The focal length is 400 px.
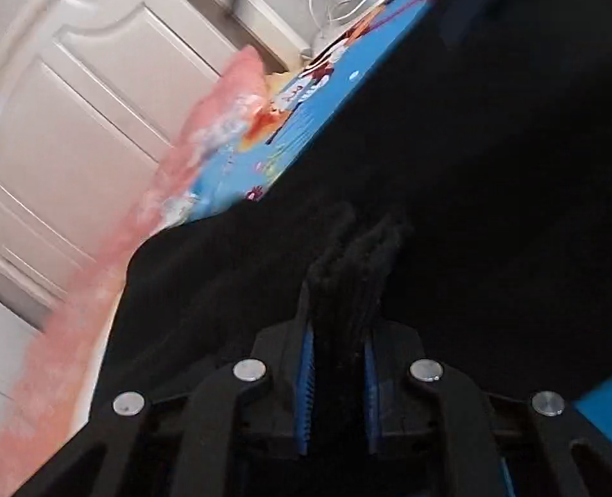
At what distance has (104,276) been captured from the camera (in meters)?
0.877

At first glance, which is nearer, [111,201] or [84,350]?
[84,350]

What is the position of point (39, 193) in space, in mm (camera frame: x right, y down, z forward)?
(-935, -157, 1148)

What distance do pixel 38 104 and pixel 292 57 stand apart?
0.780 metres

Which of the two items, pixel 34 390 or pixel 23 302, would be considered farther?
pixel 23 302

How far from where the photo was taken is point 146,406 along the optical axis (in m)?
0.072

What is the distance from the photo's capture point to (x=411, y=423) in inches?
2.75

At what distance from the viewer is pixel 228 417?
6.7 centimetres

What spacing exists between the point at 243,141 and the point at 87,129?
740mm

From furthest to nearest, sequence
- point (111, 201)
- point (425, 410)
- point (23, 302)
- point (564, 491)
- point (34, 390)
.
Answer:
point (23, 302) > point (111, 201) > point (34, 390) > point (425, 410) > point (564, 491)

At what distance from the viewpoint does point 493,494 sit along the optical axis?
47mm

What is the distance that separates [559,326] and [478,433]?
5.6 cm

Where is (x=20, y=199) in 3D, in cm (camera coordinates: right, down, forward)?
(-105.0, -13.6, 117.1)

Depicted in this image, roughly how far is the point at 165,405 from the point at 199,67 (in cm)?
95.5

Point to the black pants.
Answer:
(569, 160)

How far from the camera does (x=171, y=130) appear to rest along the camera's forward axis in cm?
99.0

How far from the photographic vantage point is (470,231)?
13.6cm

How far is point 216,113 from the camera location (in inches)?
27.49
